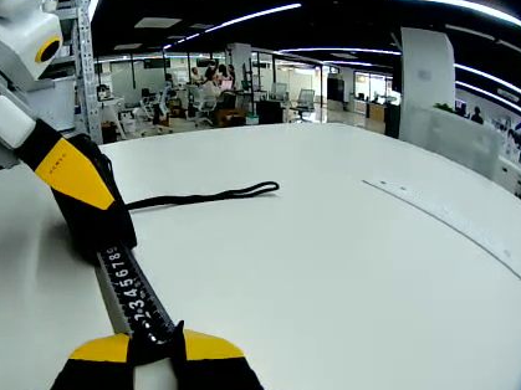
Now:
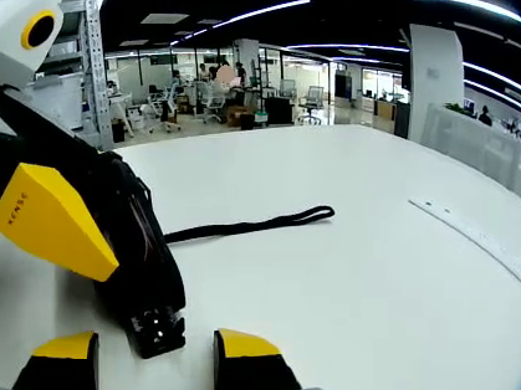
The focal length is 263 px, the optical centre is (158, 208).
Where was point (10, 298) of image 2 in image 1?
[5, 250]
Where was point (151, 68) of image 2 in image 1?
[144, 72]
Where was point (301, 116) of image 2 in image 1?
[292, 118]
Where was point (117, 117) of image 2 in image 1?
[109, 120]
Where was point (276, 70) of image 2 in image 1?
[268, 73]
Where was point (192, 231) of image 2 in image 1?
[148, 201]
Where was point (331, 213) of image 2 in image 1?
[276, 187]
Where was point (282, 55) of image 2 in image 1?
[275, 59]
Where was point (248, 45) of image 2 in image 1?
[240, 49]
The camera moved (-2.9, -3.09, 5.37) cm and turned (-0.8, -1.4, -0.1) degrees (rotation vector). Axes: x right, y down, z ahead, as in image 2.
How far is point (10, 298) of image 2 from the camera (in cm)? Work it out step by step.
Match in image 1: (5, 250)
Lens distortion: too large to triangulate
Depth by eye ≈ 16.5 cm
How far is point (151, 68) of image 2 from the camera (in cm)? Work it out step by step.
Match in image 1: (144, 72)
Lens distortion: too large to triangulate
Depth by eye ≈ 528.9 cm
